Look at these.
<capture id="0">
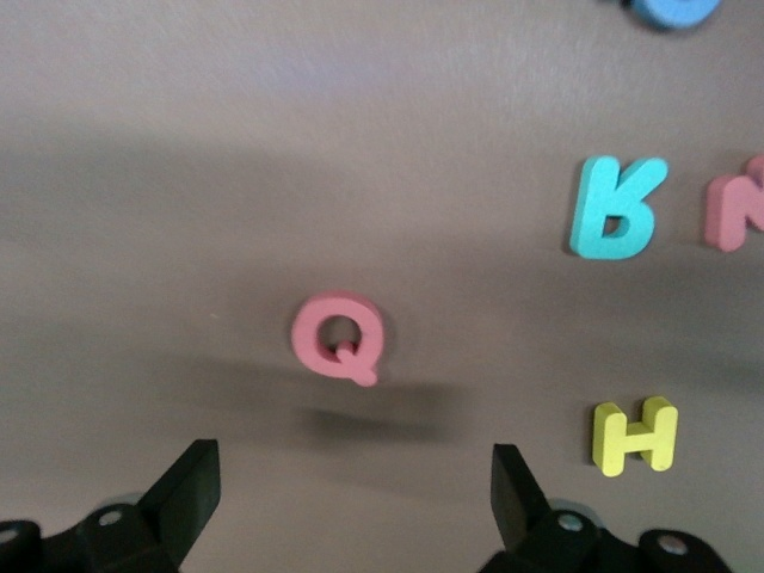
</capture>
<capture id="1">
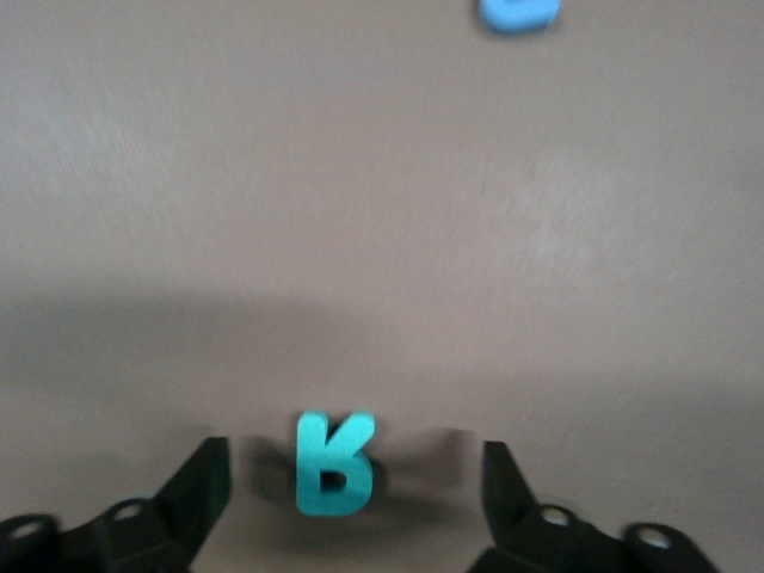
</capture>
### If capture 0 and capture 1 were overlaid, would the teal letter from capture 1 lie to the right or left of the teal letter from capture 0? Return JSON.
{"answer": "left"}

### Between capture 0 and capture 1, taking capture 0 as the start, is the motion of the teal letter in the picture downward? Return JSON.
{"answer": "yes"}

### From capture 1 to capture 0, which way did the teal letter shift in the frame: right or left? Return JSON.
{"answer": "right"}

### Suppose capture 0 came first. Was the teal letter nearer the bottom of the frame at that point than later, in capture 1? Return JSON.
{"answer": "no"}

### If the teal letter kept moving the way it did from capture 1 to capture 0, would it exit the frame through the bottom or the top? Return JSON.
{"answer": "the top"}

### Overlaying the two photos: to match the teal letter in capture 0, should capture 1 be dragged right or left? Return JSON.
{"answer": "right"}

